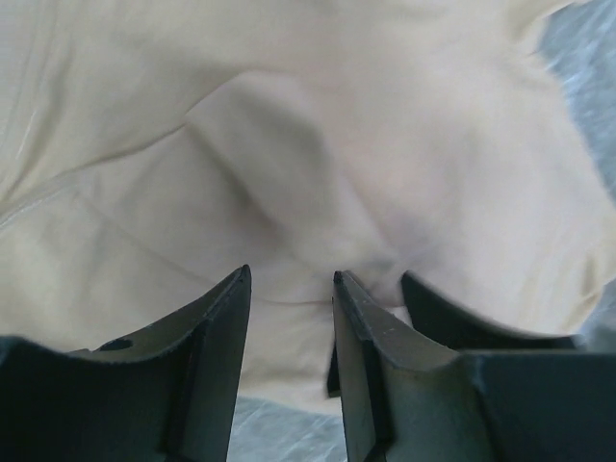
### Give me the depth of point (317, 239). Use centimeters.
25.3cm

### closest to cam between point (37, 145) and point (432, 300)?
point (37, 145)

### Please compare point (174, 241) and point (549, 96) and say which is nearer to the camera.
point (174, 241)

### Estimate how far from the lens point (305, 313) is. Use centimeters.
27.6cm

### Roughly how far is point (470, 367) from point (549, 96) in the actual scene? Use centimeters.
34.2cm

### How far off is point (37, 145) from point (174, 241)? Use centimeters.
7.7cm

